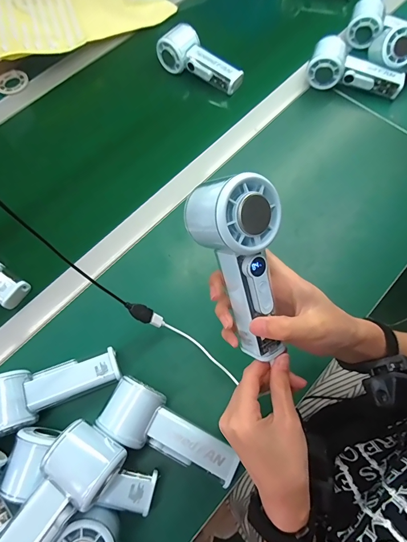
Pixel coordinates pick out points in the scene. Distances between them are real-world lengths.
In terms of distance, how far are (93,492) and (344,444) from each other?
0.328 metres

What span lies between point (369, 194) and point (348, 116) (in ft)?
0.493

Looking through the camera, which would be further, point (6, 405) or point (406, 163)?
point (406, 163)

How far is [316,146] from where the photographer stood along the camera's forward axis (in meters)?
0.530

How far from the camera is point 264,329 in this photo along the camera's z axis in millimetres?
258

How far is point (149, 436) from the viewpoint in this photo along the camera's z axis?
0.348 meters

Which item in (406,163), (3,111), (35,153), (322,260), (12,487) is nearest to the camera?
(12,487)

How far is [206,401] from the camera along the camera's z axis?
38.6cm

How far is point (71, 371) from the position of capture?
0.377 m

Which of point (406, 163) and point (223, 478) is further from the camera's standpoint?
point (406, 163)

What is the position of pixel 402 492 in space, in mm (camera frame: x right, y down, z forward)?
(162, 181, 270)

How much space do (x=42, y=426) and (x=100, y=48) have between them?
652mm

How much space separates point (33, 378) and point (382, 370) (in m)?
0.369

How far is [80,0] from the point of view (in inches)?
25.07

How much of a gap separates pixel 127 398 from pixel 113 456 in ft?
0.178

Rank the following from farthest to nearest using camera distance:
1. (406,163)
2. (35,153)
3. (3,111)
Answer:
(35,153) > (3,111) > (406,163)

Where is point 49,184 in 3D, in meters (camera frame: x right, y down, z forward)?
(-0.383, -0.215, 0.824)

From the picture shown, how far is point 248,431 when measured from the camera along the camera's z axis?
0.254 metres

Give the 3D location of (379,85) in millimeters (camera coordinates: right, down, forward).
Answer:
(296, -312, 556)

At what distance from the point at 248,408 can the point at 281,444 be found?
0.121ft

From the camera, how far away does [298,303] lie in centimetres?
27.7

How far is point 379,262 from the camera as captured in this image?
47.2 centimetres

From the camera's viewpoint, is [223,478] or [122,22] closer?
[223,478]
